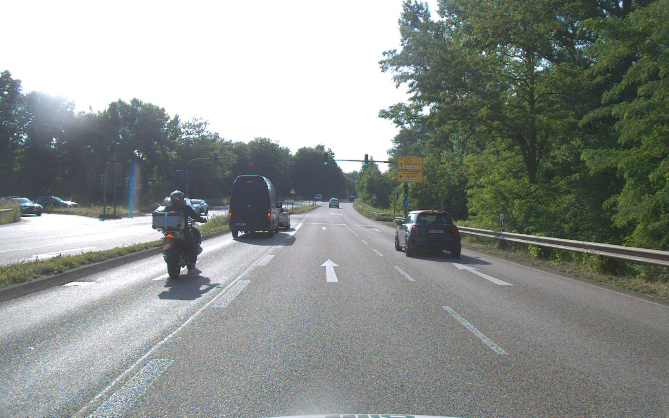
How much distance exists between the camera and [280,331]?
275 inches

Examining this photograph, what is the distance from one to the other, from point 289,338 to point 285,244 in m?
15.9

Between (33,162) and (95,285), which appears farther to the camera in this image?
(33,162)

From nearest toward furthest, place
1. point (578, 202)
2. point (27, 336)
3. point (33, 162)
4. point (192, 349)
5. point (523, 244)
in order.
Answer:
point (192, 349) < point (27, 336) < point (523, 244) < point (578, 202) < point (33, 162)

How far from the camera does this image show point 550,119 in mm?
27290

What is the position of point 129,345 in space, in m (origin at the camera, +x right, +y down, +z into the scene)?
(-2.33, 1.48, 6.22)

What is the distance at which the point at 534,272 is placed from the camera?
13869 millimetres

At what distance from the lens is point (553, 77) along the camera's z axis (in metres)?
28.5

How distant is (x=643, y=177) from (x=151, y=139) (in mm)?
70552

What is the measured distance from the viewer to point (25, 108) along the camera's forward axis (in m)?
71.2

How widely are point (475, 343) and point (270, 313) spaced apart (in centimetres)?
304

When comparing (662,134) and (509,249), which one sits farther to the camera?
(509,249)

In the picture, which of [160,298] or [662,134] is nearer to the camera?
[160,298]

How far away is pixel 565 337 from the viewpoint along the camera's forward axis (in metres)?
6.96

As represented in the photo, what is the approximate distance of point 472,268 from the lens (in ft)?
47.2

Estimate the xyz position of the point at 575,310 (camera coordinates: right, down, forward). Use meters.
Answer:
(3.61, 1.54, 8.64)

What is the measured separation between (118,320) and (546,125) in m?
23.4

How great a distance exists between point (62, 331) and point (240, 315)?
2.29m

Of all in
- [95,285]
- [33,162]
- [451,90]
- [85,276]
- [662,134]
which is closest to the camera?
[95,285]

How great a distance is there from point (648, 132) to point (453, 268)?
6.12m

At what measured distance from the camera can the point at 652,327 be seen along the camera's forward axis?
7.50 metres

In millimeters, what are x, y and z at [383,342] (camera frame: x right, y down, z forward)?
(487, 1477, 6348)

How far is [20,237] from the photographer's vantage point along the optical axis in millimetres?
23423
